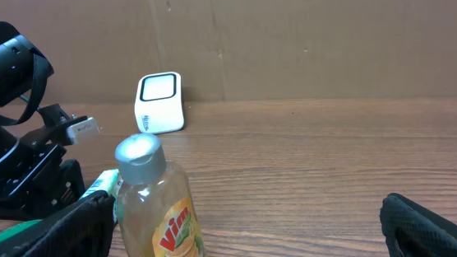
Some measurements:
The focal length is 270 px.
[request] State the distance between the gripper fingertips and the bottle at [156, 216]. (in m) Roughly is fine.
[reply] 0.13 m.
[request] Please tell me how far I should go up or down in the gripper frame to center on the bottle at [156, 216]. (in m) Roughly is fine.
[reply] 0.08 m down.
